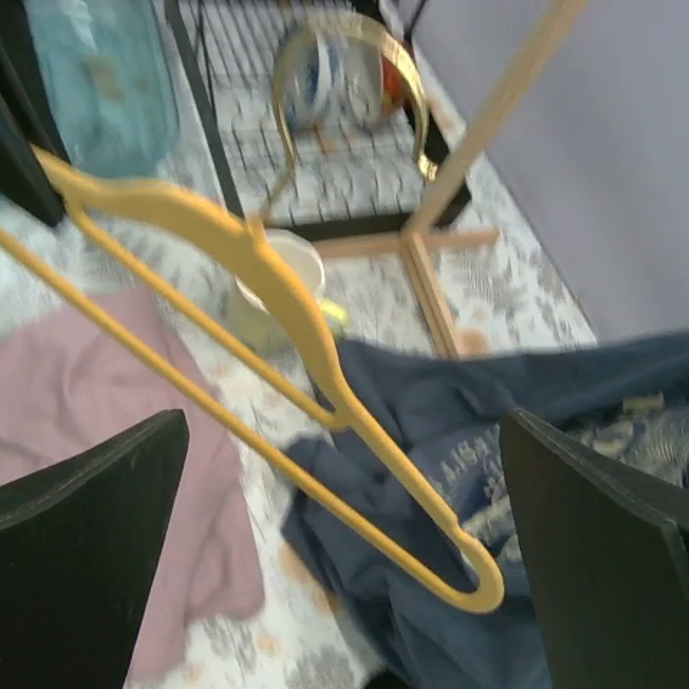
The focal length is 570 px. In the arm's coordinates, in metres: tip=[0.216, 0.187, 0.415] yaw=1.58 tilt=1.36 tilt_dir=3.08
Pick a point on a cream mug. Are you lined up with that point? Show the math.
Cream mug: pixel (249, 319)
Spot straight below the gripper: (219, 572)
Error right in the image ~ 0.000 m
Error up in the image ~ 0.211 m
Image right, in the arm's axes = (cos(yaw), sin(yaw)) = (cos(1.58), sin(1.58)) = (-0.009, 1.000)
Image up, in the arm's axes = (-sin(yaw), cos(yaw)) = (-1.000, -0.009)
Move = error right * image right + error up * image up = 0.000 * (-0.009, 1.000) + 0.211 * (-1.000, -0.009) = (-0.211, -0.002) m
Target = tip + move = (0.216, 0.187) + (-0.211, -0.002) = (0.005, 0.185) m
Distance to move = sqrt((-0.211)**2 + (-0.002)**2) = 0.211 m
Lined up (within 0.02 m)? 0.211 >= 0.02, so no
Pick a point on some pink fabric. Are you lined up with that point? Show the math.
Pink fabric: pixel (53, 391)
Spot straight below the gripper: (219, 572)
Error right in the image ~ -0.153 m
Error up in the image ~ 0.131 m
Image right, in the arm's axes = (cos(yaw), sin(yaw)) = (cos(1.58), sin(1.58)) = (-0.009, 1.000)
Image up, in the arm's axes = (-sin(yaw), cos(yaw)) = (-1.000, -0.009)
Move = error right * image right + error up * image up = -0.153 * (-0.009, 1.000) + 0.131 * (-1.000, -0.009) = (-0.130, -0.154) m
Target = tip + move = (0.216, 0.187) + (-0.130, -0.154) = (0.086, 0.033) m
Distance to move = sqrt((-0.130)**2 + (-0.154)**2) = 0.202 m
Lined up (within 0.02 m)? 0.202 >= 0.02, so no
